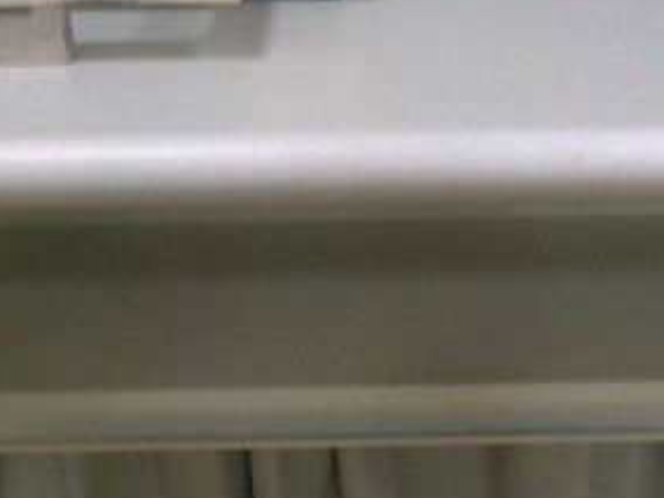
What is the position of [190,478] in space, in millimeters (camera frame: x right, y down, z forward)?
(-132, 214, 848)

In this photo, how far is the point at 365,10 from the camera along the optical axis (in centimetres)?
60.1

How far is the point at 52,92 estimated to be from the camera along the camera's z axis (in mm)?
443

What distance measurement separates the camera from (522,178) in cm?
38.1

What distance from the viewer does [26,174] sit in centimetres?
36.6

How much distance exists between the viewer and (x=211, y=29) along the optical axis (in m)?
0.555

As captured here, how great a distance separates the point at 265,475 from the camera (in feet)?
2.751

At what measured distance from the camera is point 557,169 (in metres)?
0.381

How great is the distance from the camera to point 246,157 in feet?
1.266

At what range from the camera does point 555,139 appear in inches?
15.28
